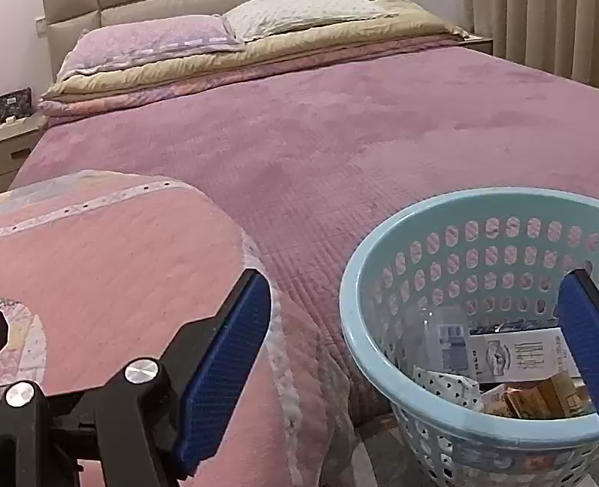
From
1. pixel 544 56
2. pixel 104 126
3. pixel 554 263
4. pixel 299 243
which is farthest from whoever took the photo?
pixel 544 56

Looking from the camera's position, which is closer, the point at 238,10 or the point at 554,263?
the point at 554,263

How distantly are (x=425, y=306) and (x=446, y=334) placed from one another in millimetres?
48

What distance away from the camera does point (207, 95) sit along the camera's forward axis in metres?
1.483

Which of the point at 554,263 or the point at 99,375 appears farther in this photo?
the point at 554,263

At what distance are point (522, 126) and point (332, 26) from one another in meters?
0.997

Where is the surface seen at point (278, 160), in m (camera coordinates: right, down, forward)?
(-0.044, -0.168, 0.950)

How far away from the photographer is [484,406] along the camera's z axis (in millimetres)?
350

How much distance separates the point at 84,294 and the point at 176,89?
53.02 inches

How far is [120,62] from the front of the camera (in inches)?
60.55

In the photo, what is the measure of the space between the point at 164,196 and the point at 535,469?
38.2 centimetres

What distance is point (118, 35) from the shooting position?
1595 mm

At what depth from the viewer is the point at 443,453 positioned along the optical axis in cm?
28.9

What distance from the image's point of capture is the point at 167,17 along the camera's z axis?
185.5 centimetres

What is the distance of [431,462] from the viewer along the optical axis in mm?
326

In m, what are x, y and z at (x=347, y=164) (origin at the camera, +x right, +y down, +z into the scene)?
(0.093, -0.154, 0.894)

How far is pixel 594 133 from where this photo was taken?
854 millimetres

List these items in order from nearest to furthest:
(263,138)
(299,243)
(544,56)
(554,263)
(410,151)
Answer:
(554,263)
(299,243)
(410,151)
(263,138)
(544,56)

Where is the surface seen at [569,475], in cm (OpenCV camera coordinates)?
(18.1, 18.3, 27.1)

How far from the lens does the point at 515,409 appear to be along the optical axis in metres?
0.323

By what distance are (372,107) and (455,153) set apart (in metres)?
0.382

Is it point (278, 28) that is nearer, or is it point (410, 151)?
point (410, 151)

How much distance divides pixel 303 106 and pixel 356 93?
0.171 meters
